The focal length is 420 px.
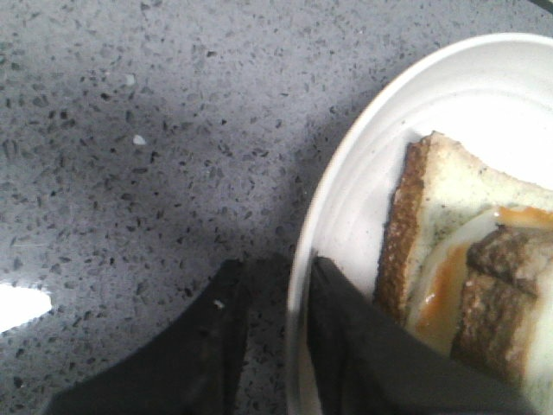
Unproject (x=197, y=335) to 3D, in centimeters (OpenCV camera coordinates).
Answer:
(-1.5, 2.7, 7.9)

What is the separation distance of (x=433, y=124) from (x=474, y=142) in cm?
2.2

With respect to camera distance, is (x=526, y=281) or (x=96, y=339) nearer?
(x=526, y=281)

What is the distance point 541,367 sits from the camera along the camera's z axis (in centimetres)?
9.8

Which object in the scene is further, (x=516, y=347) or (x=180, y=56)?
(x=180, y=56)

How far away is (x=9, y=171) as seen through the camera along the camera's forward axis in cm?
11.0

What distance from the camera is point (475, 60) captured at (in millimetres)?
145

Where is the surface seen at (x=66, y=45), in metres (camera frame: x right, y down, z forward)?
(-0.058, -0.039, 0.117)

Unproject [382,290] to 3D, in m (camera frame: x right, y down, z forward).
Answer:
(0.034, 0.033, 0.139)

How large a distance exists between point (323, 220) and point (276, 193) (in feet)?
0.07

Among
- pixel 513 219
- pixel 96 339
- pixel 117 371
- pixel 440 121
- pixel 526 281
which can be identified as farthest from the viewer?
pixel 440 121

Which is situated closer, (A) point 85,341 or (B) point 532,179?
(A) point 85,341

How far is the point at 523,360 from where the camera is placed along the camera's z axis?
96 mm

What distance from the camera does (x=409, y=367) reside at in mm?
68

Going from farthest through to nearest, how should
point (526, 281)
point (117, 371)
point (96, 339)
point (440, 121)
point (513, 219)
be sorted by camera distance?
point (440, 121), point (513, 219), point (96, 339), point (526, 281), point (117, 371)

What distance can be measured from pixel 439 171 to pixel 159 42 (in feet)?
0.32

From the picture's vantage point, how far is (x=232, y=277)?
0.11 m

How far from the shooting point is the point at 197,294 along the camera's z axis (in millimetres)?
125

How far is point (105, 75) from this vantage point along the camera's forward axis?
0.12m

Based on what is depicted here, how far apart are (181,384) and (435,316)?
0.274 ft

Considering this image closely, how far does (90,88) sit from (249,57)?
49 mm

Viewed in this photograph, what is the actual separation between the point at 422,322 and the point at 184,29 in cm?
11.3

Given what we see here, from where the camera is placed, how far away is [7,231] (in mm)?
108
